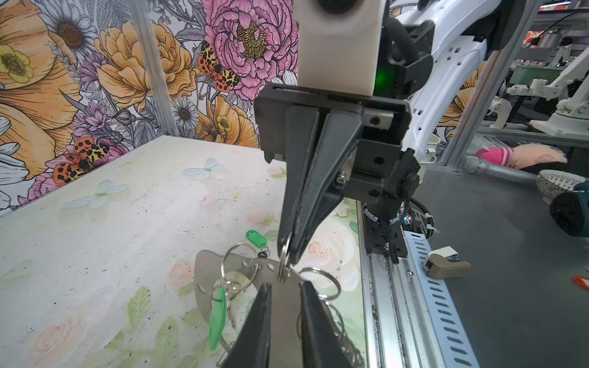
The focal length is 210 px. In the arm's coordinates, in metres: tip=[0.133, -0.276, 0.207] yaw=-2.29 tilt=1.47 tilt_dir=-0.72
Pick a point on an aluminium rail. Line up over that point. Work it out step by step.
Aluminium rail: pixel (382, 302)
Going straight down, the gripper lands: below the picture
Offset right in the picture ≈ 0.151 m
Offset up in the picture ≈ 0.112 m
Picture right, in the arm's axes = (cos(yaw), sin(yaw)) = (cos(-2.29), sin(-2.29)) = (-0.659, -0.752)
Picture up, in the arm's axes = (-sin(yaw), cos(yaw)) = (0.752, -0.659)
Move = offset right * picture right + offset up * picture up = 0.151 * (-0.659, -0.752) + 0.112 * (0.752, -0.659) = (-0.015, -0.187) m
Goal = tip + move = (0.133, -0.276) + (-0.015, -0.187) = (0.118, -0.463) m
Length of the move = sqrt((-0.015)^2 + (-0.187)^2) = 0.188 m
Lined up before the move (within 0.02 m)? 0.188 >= 0.02, so no
